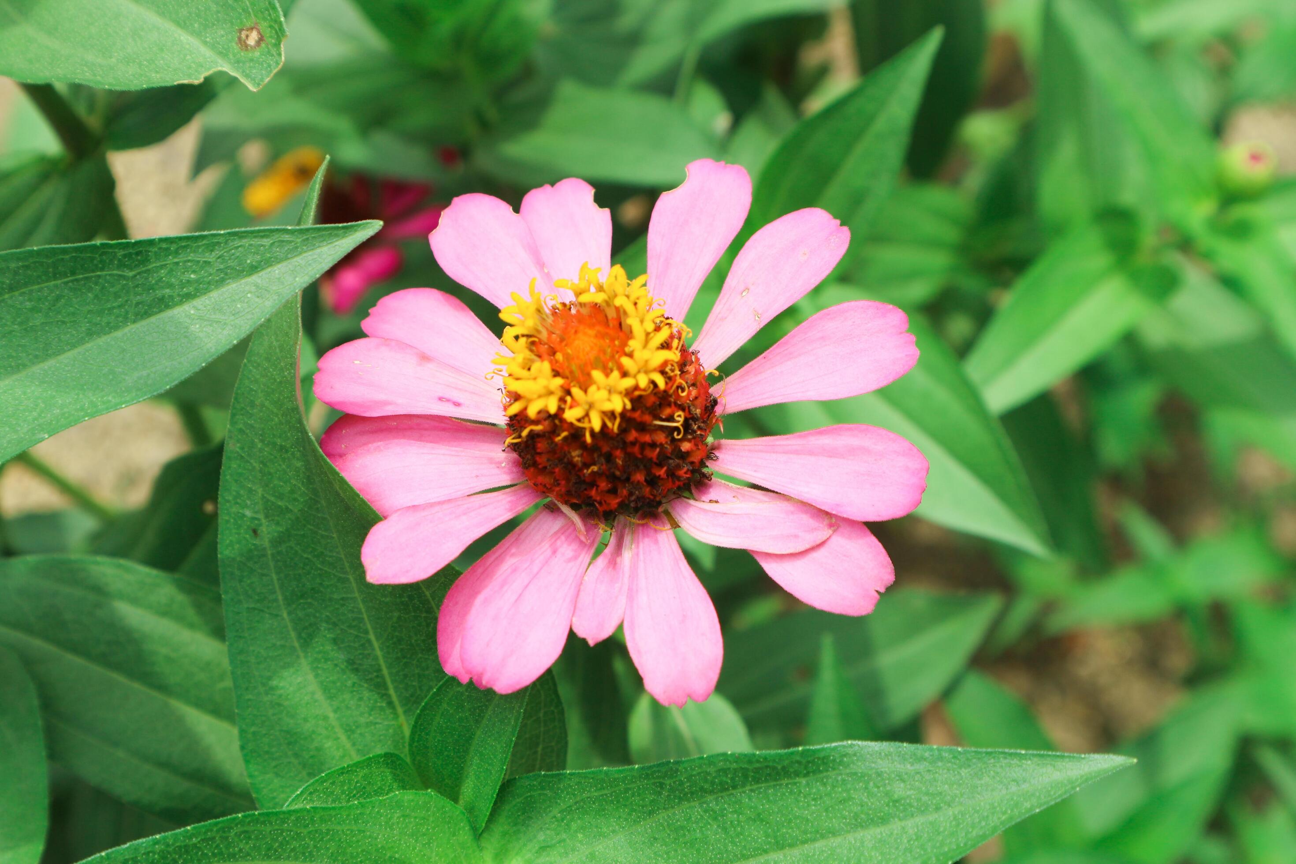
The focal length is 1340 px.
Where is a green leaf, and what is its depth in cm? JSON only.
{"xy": [309, 590], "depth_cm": 13.2}
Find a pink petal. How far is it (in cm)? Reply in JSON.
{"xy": [835, 468], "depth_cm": 13.2}
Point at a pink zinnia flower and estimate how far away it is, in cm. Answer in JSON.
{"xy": [616, 429], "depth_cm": 13.5}
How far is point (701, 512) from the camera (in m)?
0.139
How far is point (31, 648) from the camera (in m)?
0.149
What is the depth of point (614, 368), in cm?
13.8
